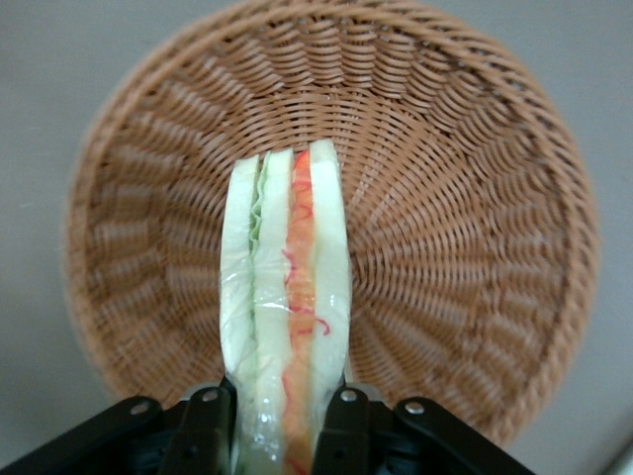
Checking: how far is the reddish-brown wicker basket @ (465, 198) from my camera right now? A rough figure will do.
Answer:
Roughly 9 inches from the viewpoint.
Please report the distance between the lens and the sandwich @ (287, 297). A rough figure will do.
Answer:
About 5 inches.
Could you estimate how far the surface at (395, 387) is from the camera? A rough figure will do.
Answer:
About 10 inches.
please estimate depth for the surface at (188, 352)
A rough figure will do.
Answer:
It's about 10 inches away.
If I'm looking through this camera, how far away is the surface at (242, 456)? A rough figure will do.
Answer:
It's 5 inches away.
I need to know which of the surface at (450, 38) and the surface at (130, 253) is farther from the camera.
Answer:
The surface at (130, 253) lies farther out.
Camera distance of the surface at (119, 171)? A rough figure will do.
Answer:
Around 9 inches.
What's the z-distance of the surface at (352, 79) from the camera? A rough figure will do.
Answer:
Its depth is about 9 inches.
